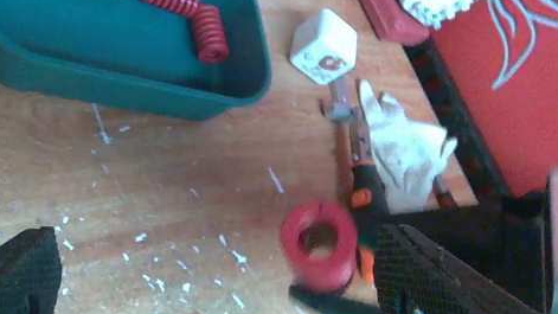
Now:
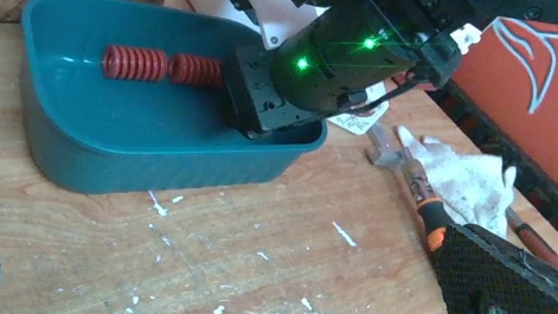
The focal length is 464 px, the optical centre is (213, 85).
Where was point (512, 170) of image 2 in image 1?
[453, 142]
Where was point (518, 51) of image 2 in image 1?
[502, 26]
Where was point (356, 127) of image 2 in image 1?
[319, 77]
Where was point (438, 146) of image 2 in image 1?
[393, 107]
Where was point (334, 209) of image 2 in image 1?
[273, 155]
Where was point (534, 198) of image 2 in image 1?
[469, 165]
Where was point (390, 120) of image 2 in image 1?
[356, 72]
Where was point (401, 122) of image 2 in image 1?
[366, 76]
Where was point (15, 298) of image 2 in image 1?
out of view
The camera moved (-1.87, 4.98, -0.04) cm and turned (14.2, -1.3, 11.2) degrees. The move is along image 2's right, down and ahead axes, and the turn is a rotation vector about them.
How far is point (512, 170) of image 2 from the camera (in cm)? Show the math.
In image 1: (453, 142)
Lens distortion: small
With the camera's turn undone = (453, 142) rotated by (-14.2, 1.3, -11.2) degrees = (498, 212)
Shift in y = 212 − 170 = 42 px
Pixels from centre = 212 − 85 = 127 px
Depth = (focal length × move down − pixels from centre × move ahead) / shift = (464 × 4.98 − 127 × (-0.04)) / 42 = (2310.72 − (-5.08)) / 42 = 2315.8 / 42 = 55.1 cm
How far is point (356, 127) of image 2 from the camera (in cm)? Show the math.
In image 1: (319, 77)
Lens distortion: small
With the camera's turn undone = (319, 77) rotated by (-14.2, 1.3, -11.2) degrees = (340, 171)
Shift in y = 171 − 127 = 44 px
Pixels from centre = 171 − 85 = 86 px
Depth = (focal length × move down − pixels from centre × move ahead) / shift = (464 × 4.98 − 86 × (-0.04)) / 44 = (2310.72 − (-3.44)) / 44 = 2314.16 / 44 = 52.6 cm
